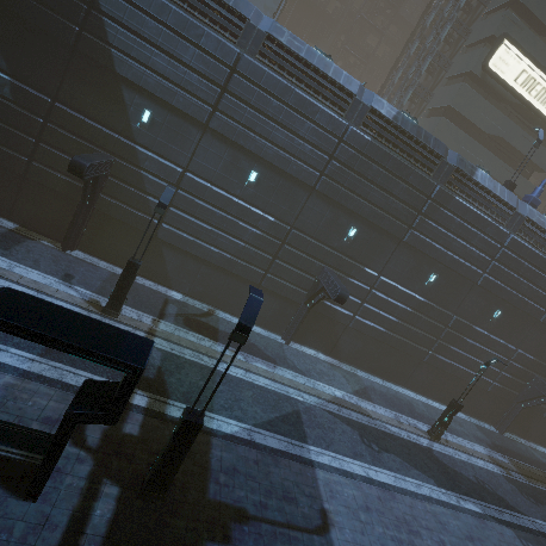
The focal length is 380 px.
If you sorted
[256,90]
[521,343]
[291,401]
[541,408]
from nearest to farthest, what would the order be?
[291,401], [256,90], [521,343], [541,408]

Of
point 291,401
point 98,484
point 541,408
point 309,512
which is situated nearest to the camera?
point 98,484

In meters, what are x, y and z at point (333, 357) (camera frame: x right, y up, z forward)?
(3.87, -5.26, 23.59)

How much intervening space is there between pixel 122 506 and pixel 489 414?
26.4 metres

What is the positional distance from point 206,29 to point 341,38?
4331cm

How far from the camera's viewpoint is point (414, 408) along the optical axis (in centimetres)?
2256

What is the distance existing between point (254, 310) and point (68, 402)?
6.37 meters

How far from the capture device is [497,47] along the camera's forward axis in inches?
1123

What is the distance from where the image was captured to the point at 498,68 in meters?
29.2

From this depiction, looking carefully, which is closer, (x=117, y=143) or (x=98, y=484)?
(x=98, y=484)

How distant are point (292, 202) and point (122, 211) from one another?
837 cm

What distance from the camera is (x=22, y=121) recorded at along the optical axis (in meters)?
17.6

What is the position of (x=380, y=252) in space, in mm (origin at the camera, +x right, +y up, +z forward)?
(6304, 1207, 21488)

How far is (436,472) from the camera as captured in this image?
55.9ft

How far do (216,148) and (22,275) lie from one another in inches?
384

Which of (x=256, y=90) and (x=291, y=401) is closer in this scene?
(x=291, y=401)

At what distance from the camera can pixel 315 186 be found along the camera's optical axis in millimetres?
19976

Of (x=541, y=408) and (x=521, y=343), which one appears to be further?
(x=541, y=408)

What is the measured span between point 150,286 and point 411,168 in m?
15.0

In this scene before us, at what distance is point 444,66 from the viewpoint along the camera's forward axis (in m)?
33.0

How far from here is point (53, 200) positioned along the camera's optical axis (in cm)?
1903

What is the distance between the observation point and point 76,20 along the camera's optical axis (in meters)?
16.6

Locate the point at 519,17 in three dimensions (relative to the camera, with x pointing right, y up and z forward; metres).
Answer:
(20.36, 21.09, 29.66)
